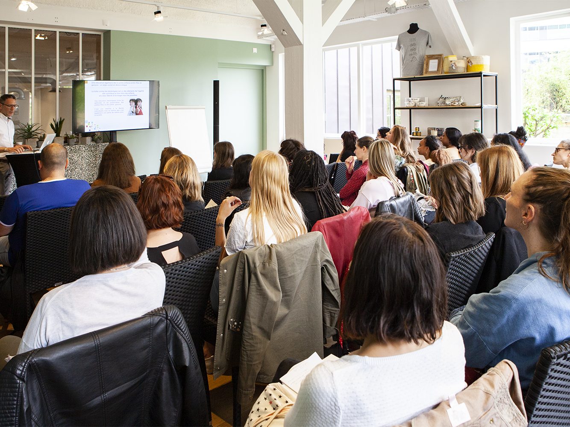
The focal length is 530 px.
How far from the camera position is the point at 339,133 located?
10398mm

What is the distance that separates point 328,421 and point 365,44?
9.19 metres

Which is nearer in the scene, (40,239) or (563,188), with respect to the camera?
(563,188)

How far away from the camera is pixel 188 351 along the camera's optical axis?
140 centimetres

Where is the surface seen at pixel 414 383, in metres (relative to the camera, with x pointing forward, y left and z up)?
(1.04, -0.26, -0.34)

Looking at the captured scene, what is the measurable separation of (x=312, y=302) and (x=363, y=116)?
7913 mm

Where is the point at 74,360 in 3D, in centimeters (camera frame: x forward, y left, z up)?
(117, 47, -33)

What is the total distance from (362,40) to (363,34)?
12 cm

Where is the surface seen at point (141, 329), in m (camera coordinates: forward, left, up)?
(1.29, 0.35, -0.28)

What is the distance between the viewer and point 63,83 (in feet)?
27.5

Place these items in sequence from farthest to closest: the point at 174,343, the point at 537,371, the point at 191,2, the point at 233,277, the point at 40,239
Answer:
the point at 191,2 > the point at 40,239 > the point at 233,277 > the point at 174,343 > the point at 537,371

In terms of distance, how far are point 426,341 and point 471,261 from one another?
110 cm

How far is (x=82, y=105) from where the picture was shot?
25.5 feet

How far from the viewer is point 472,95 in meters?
7.68

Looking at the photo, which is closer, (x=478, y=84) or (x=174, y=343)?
(x=174, y=343)

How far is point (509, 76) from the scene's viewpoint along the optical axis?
728cm

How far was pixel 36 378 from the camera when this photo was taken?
3.68ft

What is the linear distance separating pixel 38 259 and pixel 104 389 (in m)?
1.86

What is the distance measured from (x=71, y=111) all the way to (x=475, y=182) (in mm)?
7520

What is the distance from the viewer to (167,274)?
5.74 ft

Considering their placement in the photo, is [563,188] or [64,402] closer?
[64,402]

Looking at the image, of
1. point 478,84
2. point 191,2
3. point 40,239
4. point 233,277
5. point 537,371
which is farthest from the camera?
point 191,2

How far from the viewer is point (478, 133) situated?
16.3ft
